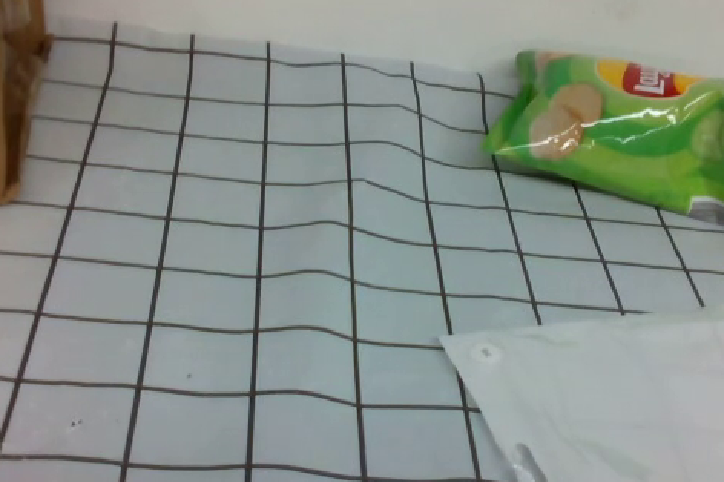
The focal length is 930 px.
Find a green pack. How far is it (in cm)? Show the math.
Position in the image: (709, 149)
Edge pixels: (657, 205), (676, 75)
Span in pixels = sqrt((676 - 657)^2 + (205 - 75)^2) = 131 px
Actual span ≈ 7.8 cm
Depth = focal length * actual span / span in pixels = 930 * 7.8 / 131 = 55.4 cm
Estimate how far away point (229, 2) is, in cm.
59.3
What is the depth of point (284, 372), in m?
0.421
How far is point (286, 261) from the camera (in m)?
0.476
